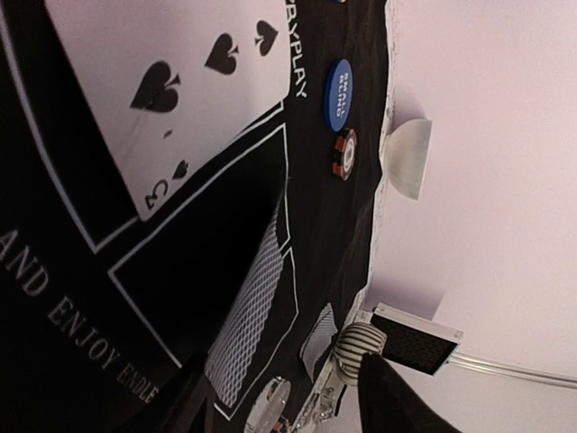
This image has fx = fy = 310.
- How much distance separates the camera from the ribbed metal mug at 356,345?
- 43.5 cm
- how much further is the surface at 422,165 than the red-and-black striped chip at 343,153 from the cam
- 15.2 cm
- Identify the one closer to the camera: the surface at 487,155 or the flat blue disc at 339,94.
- the flat blue disc at 339,94
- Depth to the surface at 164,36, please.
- 6.4 cm
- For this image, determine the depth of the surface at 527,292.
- 51.5 cm
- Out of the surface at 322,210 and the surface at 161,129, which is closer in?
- the surface at 161,129
